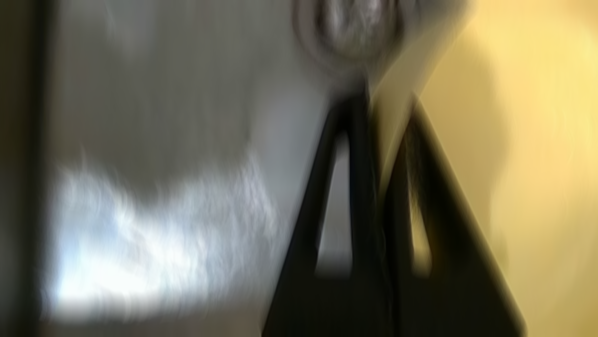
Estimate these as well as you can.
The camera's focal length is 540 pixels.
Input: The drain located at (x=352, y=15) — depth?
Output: About 40.5cm
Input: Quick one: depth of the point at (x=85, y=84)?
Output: About 35.2cm
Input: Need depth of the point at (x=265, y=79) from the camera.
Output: About 38.8cm
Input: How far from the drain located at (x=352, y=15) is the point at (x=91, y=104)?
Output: About 20.0cm
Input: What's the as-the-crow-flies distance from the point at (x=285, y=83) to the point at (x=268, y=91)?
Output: About 1.4cm
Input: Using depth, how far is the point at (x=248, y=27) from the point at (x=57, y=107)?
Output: About 14.0cm
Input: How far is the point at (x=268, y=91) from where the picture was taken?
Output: About 38.9cm
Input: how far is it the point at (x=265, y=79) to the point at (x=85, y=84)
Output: About 12.1cm
